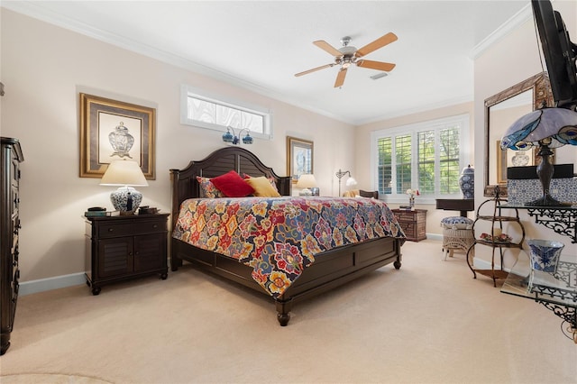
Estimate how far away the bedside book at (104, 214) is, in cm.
268.9
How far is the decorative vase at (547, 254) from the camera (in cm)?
127.2
